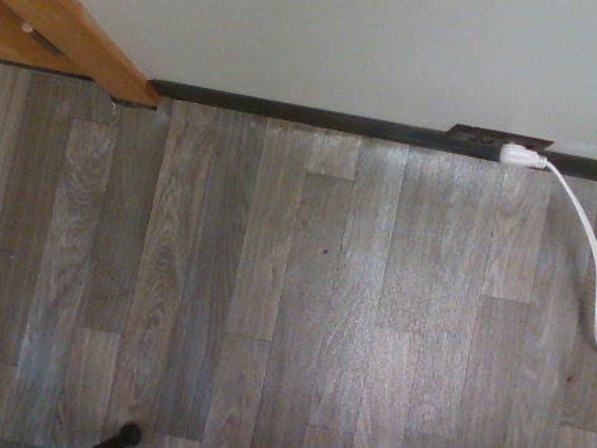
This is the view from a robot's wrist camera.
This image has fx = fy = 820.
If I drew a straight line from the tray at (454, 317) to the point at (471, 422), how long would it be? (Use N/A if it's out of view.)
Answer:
N/A
Where in the image do you see the grey wood-plank floor, and how far from the camera (in centimeters)? (Use N/A if it's out of view.)
Answer:
(253, 332), 117.5 centimetres
